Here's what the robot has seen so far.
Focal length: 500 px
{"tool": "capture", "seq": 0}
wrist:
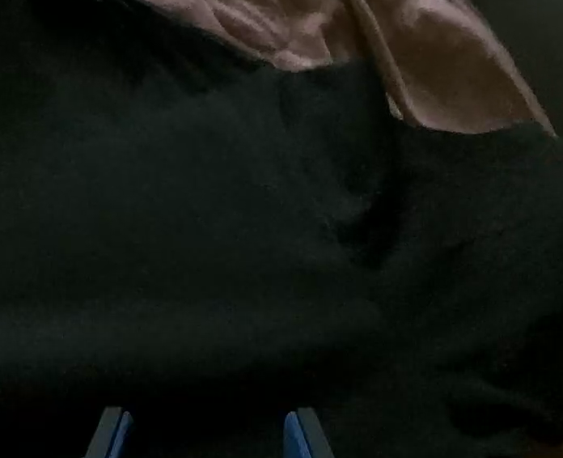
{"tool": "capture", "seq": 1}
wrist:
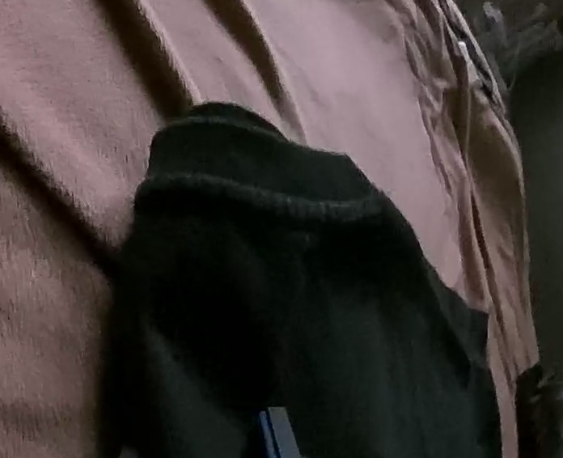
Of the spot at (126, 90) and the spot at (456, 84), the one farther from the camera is the spot at (456, 84).
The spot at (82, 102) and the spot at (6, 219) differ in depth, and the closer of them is the spot at (6, 219).
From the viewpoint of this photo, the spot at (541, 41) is 147.0 centimeters away.
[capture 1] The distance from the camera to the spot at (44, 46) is 11.1 centimeters.
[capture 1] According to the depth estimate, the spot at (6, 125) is 9.5 centimeters from the camera.
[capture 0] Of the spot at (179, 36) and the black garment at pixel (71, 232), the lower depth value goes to the black garment at pixel (71, 232).
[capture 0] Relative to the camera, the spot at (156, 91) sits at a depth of 19.1 centimeters.
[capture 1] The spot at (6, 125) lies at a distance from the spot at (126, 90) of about 4.3 centimeters.
